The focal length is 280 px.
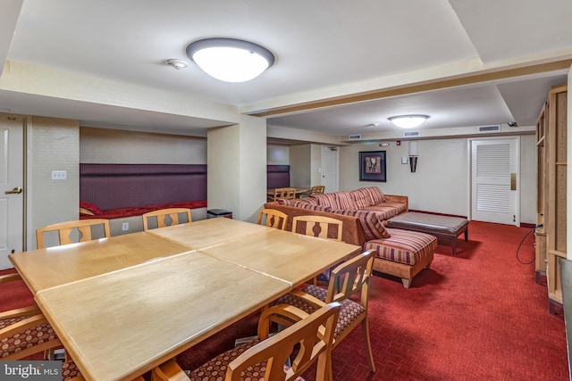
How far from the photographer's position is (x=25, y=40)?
197cm

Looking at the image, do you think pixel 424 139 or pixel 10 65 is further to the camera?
pixel 424 139

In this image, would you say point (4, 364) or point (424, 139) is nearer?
point (4, 364)

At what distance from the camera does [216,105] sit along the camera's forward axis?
387 cm

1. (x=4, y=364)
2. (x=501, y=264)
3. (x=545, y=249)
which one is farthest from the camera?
(x=501, y=264)

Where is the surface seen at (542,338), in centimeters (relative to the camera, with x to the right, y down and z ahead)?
(187, 109, 208)

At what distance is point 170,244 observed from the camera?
6.91 feet

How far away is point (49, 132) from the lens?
3.66 m

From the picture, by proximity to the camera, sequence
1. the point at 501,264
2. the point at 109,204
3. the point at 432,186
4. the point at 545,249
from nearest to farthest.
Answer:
1. the point at 545,249
2. the point at 501,264
3. the point at 109,204
4. the point at 432,186

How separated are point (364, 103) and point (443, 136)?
385 centimetres

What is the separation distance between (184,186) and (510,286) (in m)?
5.13

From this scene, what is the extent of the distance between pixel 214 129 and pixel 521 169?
608 cm

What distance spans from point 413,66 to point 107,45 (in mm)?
2431

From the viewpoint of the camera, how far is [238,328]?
220 centimetres

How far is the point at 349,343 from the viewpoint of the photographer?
80.8 inches

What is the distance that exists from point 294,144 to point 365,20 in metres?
5.98

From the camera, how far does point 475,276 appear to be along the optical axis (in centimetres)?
329

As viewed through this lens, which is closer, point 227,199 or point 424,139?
point 227,199

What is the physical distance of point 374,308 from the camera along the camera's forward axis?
8.43ft

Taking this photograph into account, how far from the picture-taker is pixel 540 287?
294 centimetres

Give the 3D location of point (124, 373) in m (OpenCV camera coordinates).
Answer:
(-0.46, 0.52, 0.81)

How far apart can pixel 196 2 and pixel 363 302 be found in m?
1.97

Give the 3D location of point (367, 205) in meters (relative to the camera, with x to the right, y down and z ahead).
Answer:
(1.73, 0.32, 6.00)
